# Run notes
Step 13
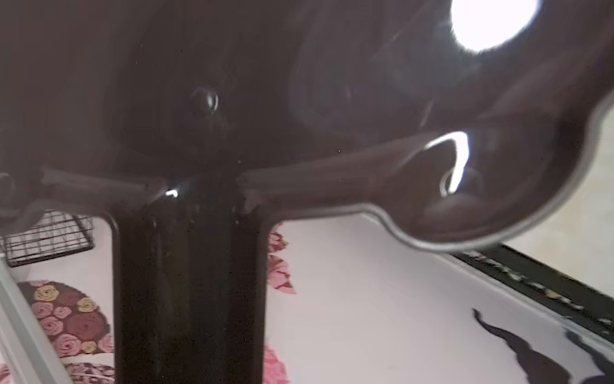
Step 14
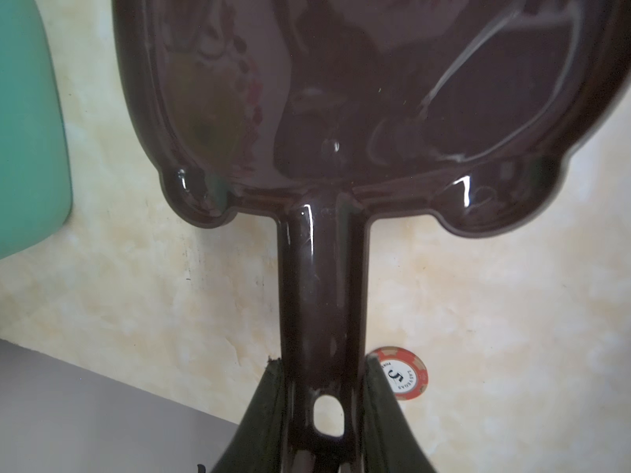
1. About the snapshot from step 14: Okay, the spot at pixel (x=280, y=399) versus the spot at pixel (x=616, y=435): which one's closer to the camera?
The spot at pixel (x=280, y=399).
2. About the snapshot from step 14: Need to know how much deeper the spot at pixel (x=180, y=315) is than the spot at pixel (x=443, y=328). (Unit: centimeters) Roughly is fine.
Roughly 6cm.
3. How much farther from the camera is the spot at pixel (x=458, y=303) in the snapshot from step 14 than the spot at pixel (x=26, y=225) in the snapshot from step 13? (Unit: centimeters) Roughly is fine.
6cm.
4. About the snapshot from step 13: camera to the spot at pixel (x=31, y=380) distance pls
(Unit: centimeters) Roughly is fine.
Roughly 28cm.
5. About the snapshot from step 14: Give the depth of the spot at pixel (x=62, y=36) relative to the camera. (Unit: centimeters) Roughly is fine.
Roughly 15cm.
